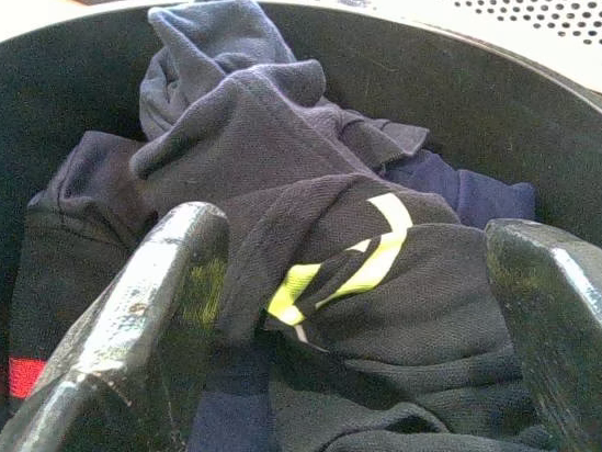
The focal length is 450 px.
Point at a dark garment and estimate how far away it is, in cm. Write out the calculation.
Location: (478, 196)
Opposite edges: (386, 168), (534, 215)
Size in pixels = √((534 - 386)² + (215 - 168)²) = 155 px
Actual size ≈ 7.9 cm
Distance = focal length · actual size / size in pixels = 450 · 7.9 / 155 = 22.9 cm
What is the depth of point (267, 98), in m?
0.181
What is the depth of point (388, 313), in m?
0.148
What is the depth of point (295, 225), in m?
0.160
